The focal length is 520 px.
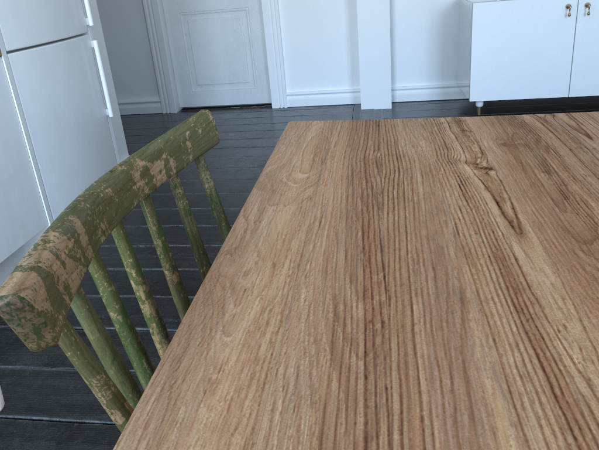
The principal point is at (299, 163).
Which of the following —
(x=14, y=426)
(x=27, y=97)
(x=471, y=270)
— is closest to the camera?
(x=471, y=270)

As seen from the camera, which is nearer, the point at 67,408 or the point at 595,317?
the point at 595,317

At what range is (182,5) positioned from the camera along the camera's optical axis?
157 inches

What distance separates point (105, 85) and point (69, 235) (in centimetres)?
215

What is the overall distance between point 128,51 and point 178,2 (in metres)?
0.57

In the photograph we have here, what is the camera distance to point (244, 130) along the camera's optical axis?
141 inches

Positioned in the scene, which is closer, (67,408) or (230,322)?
(230,322)

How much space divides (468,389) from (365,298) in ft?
0.43

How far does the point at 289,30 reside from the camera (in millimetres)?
3880

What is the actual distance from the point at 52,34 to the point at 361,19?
214 cm

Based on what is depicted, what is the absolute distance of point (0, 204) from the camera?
180 cm

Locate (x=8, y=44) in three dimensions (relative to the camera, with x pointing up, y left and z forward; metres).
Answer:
(0.42, 1.04, 1.85)

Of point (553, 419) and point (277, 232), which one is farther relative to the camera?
point (277, 232)

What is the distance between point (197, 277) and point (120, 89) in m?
2.81

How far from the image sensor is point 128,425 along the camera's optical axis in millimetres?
359

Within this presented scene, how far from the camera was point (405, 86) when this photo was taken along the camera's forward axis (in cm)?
390

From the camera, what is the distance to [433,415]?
0.35 meters

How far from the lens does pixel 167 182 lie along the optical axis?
9.08 feet

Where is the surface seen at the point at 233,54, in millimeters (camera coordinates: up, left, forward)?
(855, 519, 4059)

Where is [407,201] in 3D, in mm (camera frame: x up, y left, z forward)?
(-49, -139, 666)

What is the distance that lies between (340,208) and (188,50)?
370cm

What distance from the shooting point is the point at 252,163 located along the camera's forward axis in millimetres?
2933

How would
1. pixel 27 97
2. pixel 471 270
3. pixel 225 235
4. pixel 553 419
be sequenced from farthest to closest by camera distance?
1. pixel 27 97
2. pixel 225 235
3. pixel 471 270
4. pixel 553 419
